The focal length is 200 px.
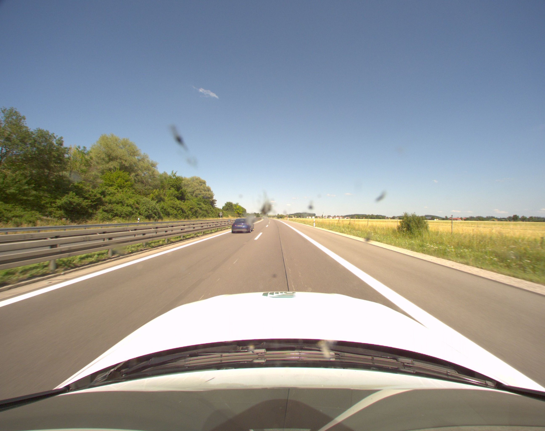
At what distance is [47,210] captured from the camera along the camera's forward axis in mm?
22626

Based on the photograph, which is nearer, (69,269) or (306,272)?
(306,272)

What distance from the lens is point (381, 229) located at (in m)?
16.9

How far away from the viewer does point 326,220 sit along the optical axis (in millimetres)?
33668

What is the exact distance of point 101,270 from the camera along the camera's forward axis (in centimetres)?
607

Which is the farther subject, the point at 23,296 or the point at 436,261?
the point at 436,261

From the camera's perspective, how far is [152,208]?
130 feet

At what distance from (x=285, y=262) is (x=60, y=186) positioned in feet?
106

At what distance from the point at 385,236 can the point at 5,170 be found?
37.4 metres

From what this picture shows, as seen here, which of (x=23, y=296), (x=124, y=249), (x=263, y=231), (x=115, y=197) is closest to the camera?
(x=23, y=296)

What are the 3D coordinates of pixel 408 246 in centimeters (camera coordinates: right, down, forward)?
(653, 155, 1011)

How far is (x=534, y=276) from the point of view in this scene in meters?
5.02

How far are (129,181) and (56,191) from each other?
57.8 feet

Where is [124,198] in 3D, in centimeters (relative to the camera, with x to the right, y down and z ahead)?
(-2553, -265, 3421)

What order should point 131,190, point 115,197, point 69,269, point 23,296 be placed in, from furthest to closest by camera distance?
point 131,190 > point 115,197 > point 69,269 > point 23,296

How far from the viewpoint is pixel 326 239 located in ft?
42.7

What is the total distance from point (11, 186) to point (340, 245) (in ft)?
99.1

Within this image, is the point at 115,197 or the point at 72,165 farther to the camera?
the point at 115,197

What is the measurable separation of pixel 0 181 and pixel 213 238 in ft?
71.8

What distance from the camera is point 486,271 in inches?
217

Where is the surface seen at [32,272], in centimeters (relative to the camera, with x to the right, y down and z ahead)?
(-630, 147, 527)

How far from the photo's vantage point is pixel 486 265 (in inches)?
250

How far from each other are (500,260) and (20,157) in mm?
39803
